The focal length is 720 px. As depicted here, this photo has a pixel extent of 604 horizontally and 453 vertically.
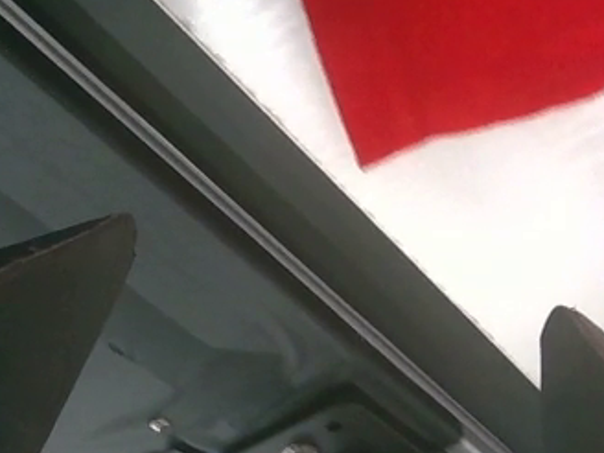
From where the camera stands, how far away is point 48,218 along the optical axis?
8.02 inches

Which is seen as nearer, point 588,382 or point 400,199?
point 588,382

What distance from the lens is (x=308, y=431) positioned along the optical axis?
28.0 cm

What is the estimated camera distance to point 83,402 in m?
0.256

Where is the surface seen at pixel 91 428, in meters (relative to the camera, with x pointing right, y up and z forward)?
(-0.075, -0.072, 0.267)

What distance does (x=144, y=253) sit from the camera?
0.713 feet

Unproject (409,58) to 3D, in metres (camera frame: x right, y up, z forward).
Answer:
(0.029, 0.045, 0.189)

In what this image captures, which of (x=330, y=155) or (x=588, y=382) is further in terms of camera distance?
(x=330, y=155)

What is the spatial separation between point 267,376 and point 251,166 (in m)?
0.091

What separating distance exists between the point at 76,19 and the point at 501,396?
22.1 centimetres

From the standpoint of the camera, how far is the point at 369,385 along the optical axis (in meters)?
0.271

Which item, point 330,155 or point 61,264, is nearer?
point 61,264

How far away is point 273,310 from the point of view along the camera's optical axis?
0.242 metres

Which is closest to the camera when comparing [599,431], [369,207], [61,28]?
[599,431]

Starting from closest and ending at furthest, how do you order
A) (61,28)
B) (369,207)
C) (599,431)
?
1. (599,431)
2. (61,28)
3. (369,207)

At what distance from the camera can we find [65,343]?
0.125 meters

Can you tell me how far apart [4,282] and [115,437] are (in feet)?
0.626

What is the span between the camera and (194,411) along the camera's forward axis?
0.270 m

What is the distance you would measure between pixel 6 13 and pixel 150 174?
0.056m

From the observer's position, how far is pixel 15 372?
0.107m

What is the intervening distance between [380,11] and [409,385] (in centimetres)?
15.1

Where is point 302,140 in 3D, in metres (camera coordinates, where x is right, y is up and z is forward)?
(0.000, 0.025, 0.203)

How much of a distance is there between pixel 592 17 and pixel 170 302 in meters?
0.152
